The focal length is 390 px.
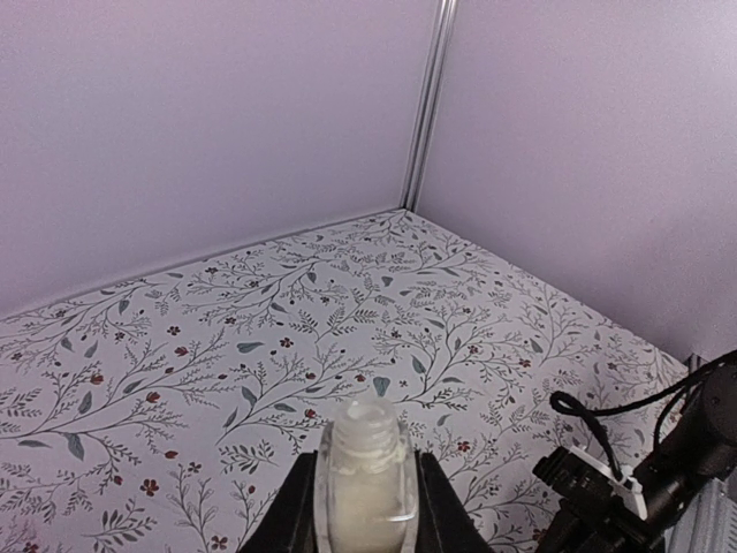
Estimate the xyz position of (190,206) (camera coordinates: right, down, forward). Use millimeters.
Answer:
(-270, -99, 561)

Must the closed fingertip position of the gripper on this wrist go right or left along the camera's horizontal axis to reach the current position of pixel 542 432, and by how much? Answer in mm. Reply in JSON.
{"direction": "right", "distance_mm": 202}

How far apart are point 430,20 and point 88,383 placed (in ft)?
2.915

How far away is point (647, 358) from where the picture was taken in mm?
533

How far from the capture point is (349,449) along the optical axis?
8.1 cm

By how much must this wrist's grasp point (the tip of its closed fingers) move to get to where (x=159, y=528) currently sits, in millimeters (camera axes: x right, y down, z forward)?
(-165, 154, 144)

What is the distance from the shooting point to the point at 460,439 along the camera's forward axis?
1.223ft

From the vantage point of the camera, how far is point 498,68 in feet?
2.317

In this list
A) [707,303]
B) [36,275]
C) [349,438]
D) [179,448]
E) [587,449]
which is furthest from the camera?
[707,303]

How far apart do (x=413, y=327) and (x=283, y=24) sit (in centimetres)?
49.8

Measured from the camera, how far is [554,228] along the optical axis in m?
0.725

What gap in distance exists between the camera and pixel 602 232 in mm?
652

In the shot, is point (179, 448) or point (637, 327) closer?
point (179, 448)

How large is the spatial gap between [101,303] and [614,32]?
0.938 metres

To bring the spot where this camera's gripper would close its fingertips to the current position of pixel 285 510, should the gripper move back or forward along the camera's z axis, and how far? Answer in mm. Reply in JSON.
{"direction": "back", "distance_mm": 28}

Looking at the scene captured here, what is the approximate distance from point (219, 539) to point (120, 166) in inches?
18.25

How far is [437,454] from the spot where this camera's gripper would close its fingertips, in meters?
0.298

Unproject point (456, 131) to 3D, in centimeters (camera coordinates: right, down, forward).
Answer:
(20.4, -31.1, 82.4)

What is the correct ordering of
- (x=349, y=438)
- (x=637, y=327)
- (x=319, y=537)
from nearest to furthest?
(x=319, y=537)
(x=349, y=438)
(x=637, y=327)

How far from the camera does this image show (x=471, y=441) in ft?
1.221

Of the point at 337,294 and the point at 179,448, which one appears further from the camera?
the point at 337,294

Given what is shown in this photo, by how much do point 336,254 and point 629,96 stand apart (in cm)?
60.5

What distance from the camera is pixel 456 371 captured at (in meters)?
0.463

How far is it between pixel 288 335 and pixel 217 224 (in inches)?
10.04

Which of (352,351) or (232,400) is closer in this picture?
(232,400)

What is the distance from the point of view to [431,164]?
0.900 metres

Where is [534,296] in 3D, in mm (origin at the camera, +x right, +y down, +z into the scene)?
(301, 45, 652)
